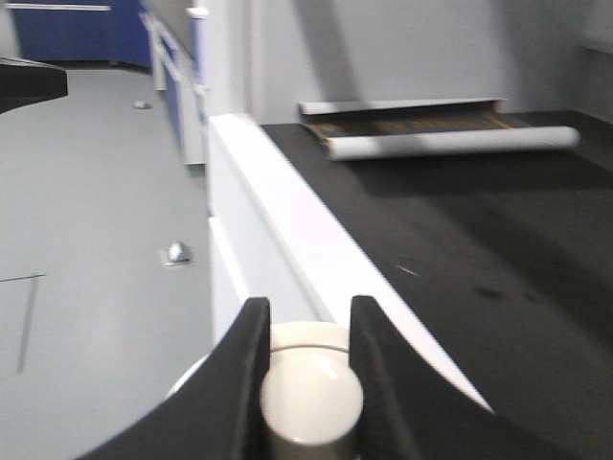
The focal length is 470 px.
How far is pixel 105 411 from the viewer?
1278 millimetres

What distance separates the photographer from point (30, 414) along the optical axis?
1.25 meters

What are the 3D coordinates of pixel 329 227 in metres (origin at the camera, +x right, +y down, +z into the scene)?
(0.026, 0.015, 0.489)

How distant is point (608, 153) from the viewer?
81.5 centimetres

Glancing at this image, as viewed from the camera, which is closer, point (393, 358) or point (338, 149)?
point (393, 358)

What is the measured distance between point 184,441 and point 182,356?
1.50 meters

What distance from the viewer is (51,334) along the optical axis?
1.51 m

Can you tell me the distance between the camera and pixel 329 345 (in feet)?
0.37

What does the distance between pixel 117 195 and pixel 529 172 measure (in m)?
2.07

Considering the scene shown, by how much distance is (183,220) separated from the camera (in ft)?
7.17

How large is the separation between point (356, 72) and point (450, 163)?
0.25m

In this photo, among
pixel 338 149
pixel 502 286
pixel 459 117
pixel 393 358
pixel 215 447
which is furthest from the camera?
pixel 459 117

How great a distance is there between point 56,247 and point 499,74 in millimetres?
1753

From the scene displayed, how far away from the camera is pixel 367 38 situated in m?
0.82

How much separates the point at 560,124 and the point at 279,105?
57.5 cm

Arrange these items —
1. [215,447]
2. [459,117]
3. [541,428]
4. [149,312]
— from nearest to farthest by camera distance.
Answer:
1. [215,447]
2. [541,428]
3. [459,117]
4. [149,312]

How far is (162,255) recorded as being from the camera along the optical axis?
193.2cm

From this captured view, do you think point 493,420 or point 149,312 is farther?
point 149,312

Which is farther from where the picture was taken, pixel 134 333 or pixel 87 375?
pixel 134 333

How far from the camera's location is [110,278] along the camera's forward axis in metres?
1.78

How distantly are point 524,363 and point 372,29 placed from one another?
0.62m

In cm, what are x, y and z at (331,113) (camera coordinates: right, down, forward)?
(4.8, -17.3, 81.8)

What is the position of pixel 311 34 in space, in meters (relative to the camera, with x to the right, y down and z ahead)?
(0.013, -0.295, 0.782)
